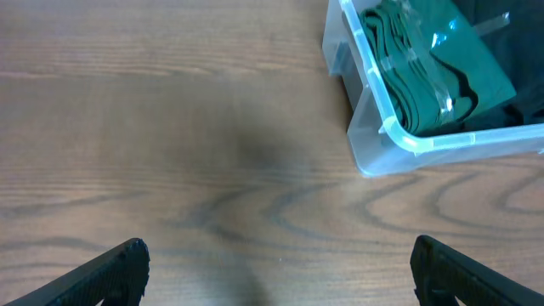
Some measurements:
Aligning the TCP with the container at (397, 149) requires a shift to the right.
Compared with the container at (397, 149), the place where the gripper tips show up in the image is lower.
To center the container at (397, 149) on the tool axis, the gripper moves 116 millimeters to the right and 38 millimeters down.
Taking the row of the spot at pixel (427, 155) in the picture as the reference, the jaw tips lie below it.
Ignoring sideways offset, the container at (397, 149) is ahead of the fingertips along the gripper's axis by 163 millimeters.
